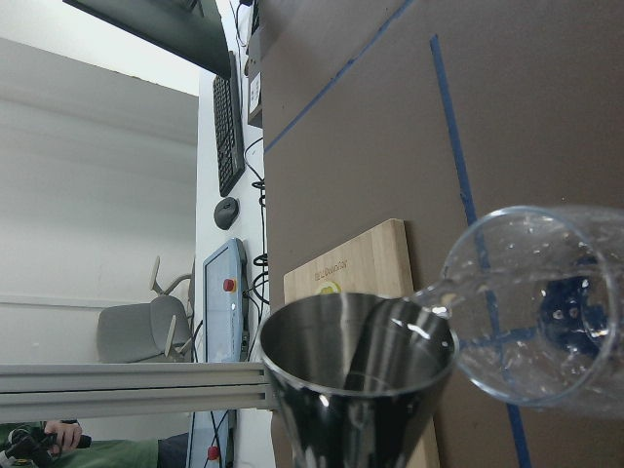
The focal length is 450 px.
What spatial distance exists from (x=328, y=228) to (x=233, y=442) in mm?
645

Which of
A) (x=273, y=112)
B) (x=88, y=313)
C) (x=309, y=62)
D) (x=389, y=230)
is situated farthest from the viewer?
(x=88, y=313)

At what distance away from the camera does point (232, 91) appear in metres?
1.268

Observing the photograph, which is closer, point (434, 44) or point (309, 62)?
point (434, 44)

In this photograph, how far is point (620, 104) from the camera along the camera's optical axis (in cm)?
31.0

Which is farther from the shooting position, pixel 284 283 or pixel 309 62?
pixel 309 62

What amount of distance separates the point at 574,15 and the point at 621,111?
0.094m

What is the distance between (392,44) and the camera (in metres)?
0.538

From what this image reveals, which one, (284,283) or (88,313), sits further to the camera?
(88,313)

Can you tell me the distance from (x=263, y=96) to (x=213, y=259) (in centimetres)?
49.4

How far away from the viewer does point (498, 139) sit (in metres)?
0.392

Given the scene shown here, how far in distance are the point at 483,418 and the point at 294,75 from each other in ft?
1.932

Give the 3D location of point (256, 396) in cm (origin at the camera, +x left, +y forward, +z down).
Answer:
(7.8, 63.2, 22.3)

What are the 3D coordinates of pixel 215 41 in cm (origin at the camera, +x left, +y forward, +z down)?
(20.7, 97.0, -41.8)

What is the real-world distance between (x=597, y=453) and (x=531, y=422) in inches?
1.87

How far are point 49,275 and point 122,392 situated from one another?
2.083 m

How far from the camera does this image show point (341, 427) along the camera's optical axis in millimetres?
163

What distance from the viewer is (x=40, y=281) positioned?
2.275 m

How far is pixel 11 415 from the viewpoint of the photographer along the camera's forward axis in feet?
1.589

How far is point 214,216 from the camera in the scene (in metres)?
1.224

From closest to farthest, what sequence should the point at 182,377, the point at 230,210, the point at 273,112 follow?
the point at 182,377, the point at 273,112, the point at 230,210

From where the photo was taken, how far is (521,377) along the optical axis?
0.506 ft

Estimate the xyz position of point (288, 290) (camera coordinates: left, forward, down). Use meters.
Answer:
(0.034, 0.641, 0.076)
